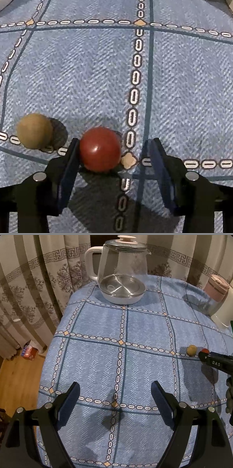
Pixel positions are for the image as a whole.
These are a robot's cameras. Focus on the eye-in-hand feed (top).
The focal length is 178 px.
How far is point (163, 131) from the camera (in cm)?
12.6
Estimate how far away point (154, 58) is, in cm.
14.8
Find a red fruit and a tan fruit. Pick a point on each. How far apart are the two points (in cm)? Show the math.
Red fruit: pixel (99, 152), depth ≈ 10.4 cm
Tan fruit: pixel (35, 130), depth ≈ 11.3 cm
Difference across the image ≈ 4.7 cm
Depth difference = 11.3 - 10.4 = 0.9 cm
Total distance = √(difference across the image² + depth difference²) = √(4.7² + 0.9²) = 4.8 cm
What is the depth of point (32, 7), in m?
0.196
